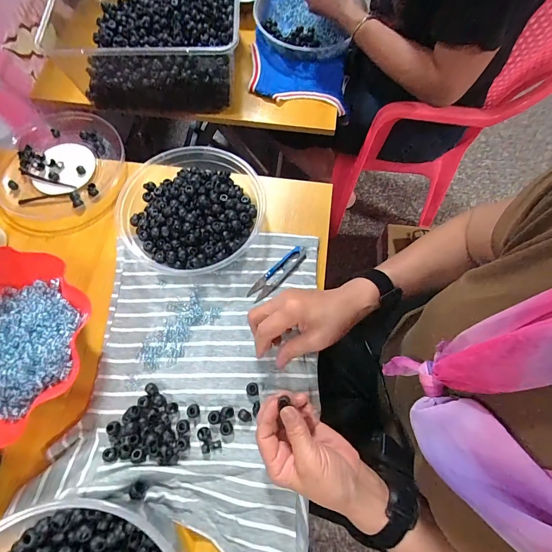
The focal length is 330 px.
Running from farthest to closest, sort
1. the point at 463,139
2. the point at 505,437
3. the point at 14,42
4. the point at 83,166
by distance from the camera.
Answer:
the point at 463,139, the point at 14,42, the point at 83,166, the point at 505,437

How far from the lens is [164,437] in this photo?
38.0 cm

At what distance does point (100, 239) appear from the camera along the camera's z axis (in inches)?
19.56

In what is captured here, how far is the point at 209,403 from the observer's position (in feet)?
1.329

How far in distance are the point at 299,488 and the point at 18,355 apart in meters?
0.338

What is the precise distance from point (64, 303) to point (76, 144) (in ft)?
0.970

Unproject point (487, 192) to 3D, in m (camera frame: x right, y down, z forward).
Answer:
(0.745, -0.295, 1.175)

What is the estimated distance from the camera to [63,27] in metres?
0.710

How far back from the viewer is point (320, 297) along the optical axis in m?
0.378

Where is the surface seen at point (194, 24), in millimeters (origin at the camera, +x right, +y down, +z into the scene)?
(-139, -429, 571)

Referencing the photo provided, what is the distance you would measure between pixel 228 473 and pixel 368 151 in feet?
2.260

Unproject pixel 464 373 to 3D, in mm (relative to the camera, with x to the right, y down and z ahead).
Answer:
(149, 77, 264)

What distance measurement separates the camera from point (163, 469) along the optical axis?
0.368m

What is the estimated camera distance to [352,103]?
2.363 ft

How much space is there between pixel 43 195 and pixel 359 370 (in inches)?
22.53

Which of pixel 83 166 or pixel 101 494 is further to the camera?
pixel 83 166

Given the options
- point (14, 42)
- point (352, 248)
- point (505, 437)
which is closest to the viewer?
point (505, 437)

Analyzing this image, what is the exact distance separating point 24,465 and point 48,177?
15.76 inches

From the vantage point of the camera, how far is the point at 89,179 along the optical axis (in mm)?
526

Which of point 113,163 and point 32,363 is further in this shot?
point 113,163

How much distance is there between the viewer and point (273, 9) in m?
0.743

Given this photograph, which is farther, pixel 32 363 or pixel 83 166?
pixel 83 166

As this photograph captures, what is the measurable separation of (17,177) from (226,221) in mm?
352
